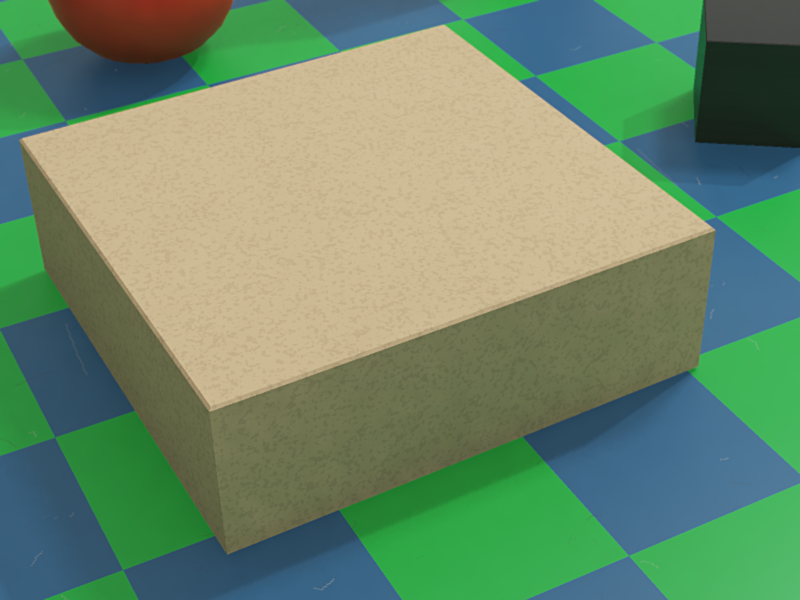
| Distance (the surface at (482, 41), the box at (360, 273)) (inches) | 10 |
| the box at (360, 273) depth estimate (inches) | 16 |
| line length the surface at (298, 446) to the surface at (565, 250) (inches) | 4 |
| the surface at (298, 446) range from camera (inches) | 15 |
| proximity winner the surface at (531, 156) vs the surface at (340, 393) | surface at (340, 393) |
